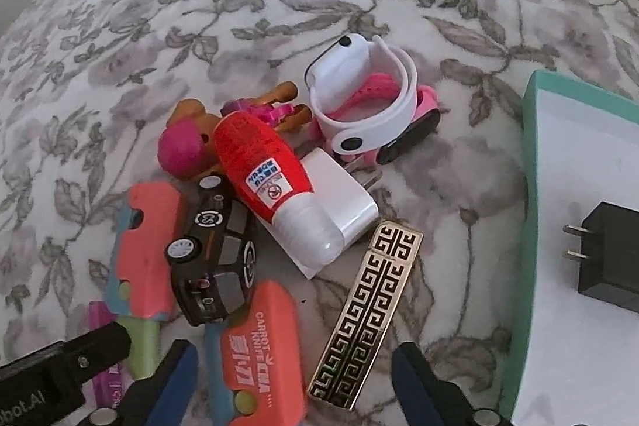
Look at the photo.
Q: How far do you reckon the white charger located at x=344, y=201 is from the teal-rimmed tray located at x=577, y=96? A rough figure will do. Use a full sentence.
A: Going straight from the white charger to the teal-rimmed tray covers 6 inches.
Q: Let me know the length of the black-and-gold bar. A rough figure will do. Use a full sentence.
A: At full length, the black-and-gold bar measures close to 3 inches.
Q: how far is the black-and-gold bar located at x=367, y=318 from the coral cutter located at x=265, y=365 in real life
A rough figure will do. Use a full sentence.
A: The distance separating the coral cutter and the black-and-gold bar is roughly 2 inches.
